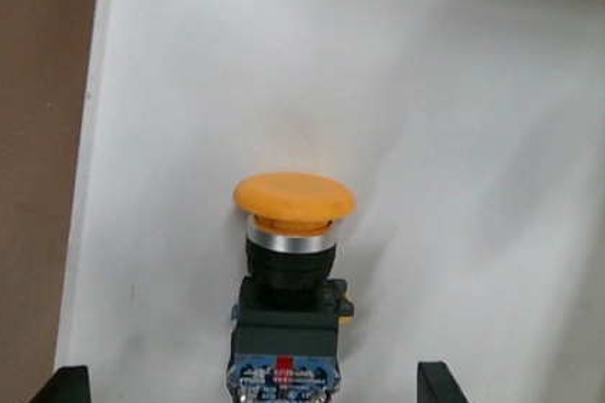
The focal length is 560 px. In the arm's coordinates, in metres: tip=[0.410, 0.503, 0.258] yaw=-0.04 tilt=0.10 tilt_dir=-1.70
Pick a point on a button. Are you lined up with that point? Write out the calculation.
Button: at (291, 255)
Going straight down, the gripper lands at: (258, 336)
Gap right in the picture: about 0.012 m
Gap up in the picture: about 0.026 m
Picture right, in the arm's axes = (cos(yaw), sin(yaw)) = (cos(-0.04), sin(-0.04)) = (0.999, -0.040)
Picture up, in the arm's axes = (-sin(yaw), cos(yaw)) = (0.040, 0.999)
Move = gap right * picture right + gap up * picture up = 0.012 * (0.999, -0.040) + 0.026 * (0.040, 0.999) = (0.013, 0.025) m
New position = tip + move = (0.410, 0.503) + (0.013, 0.025) = (0.423, 0.528) m
Distance to move = sqrt(0.013^2 + 0.025^2) = 0.028 m
Lined up (within 0.02 m)? 0.028 >= 0.02, so no
